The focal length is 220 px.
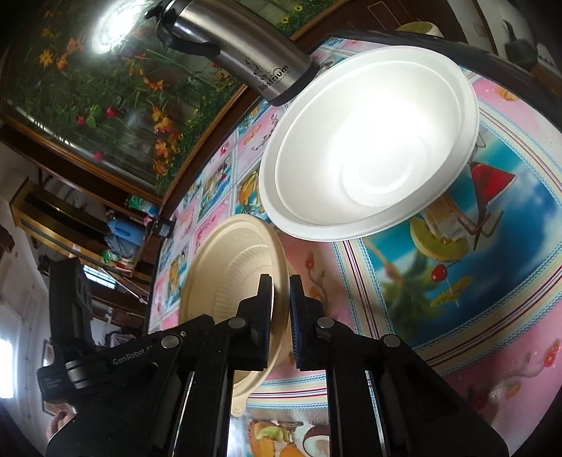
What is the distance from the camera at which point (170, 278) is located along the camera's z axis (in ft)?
1.464

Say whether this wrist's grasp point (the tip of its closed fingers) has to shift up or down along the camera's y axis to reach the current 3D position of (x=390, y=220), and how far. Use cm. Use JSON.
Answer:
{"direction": "up", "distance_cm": 4.0}

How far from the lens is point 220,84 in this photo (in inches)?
38.75

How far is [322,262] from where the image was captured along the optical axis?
155 mm

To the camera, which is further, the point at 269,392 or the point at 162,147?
the point at 162,147

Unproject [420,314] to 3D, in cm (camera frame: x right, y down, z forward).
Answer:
(7.4, 4.4, 8.8)

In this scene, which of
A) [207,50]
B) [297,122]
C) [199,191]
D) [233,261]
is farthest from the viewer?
[199,191]

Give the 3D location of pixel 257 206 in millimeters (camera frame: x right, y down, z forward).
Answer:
(-24, -27, 258)

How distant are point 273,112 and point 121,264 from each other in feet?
7.061

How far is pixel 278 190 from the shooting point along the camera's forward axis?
0.145m

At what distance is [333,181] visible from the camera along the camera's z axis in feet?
0.555

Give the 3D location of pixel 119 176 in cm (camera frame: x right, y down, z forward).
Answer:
(-116.0, -38.8, 124.5)

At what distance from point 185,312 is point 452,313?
205 millimetres

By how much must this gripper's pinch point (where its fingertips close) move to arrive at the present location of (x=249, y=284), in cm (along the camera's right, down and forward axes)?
(-2.6, 1.2, 5.4)

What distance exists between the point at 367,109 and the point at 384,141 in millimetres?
30

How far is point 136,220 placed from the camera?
151.4 cm

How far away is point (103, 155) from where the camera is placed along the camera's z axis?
110.5 cm

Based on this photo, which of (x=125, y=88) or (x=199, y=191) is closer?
(x=199, y=191)

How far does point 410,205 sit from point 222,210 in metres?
0.309

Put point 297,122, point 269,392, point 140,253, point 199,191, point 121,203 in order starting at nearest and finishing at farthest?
point 269,392
point 297,122
point 199,191
point 121,203
point 140,253

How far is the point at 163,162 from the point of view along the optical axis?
126.2cm

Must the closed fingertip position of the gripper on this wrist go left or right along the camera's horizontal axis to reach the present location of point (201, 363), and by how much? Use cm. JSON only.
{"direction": "left", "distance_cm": 2.5}

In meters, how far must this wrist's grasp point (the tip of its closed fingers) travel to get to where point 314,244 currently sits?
0.053

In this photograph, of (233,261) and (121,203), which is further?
(121,203)

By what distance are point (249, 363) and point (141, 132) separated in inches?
58.27

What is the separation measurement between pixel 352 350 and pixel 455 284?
0.224 feet

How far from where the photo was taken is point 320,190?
16.3 cm
